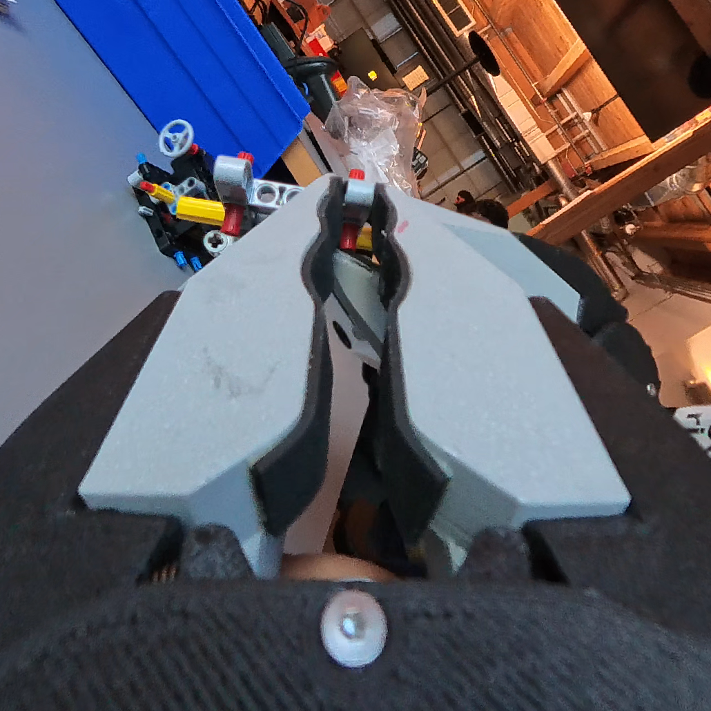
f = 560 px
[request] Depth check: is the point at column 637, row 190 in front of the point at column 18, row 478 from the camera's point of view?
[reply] No.
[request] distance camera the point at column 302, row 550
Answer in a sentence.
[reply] The depth of the point at column 302, row 550 is 300 millimetres.
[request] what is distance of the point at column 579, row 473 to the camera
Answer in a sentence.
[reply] The range from the camera to the point at column 579, row 473 is 71 millimetres.
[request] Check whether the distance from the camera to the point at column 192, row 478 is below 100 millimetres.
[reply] Yes.
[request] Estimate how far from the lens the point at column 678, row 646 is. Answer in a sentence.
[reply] The photo places the point at column 678, row 646 at a depth of 56 millimetres.
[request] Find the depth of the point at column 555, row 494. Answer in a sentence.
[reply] From where the picture was taken, the point at column 555, row 494 is about 69 millimetres away.
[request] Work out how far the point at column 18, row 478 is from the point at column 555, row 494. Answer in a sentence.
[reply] In the real scene, the point at column 18, row 478 and the point at column 555, row 494 are separated by 63 millimetres, point to point.
